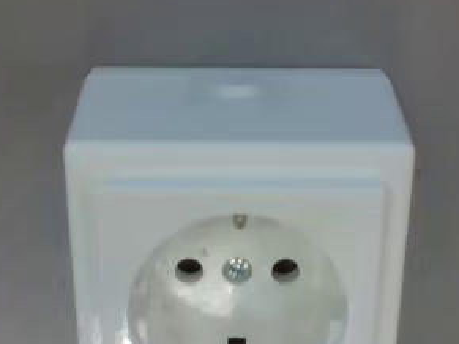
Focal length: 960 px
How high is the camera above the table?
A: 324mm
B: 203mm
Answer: B
